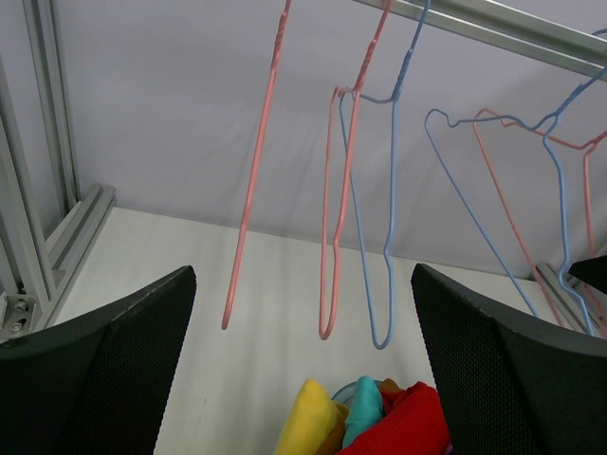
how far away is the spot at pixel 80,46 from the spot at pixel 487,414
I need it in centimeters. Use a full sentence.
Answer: The direct distance between the spot at pixel 487,414 and the spot at pixel 80,46 works out to 70.7 cm.
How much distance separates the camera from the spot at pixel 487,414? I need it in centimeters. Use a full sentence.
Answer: The range from the camera to the spot at pixel 487,414 is 9.2 cm.
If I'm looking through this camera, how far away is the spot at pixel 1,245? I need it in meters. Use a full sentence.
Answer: In camera coordinates, the spot at pixel 1,245 has a depth of 0.396 m.
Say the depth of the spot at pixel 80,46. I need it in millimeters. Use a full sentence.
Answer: The spot at pixel 80,46 appears at a camera distance of 571 mm.
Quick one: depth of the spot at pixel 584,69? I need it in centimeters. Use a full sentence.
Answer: The spot at pixel 584,69 sits 34.0 cm from the camera.
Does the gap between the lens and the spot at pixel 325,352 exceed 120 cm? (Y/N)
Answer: N
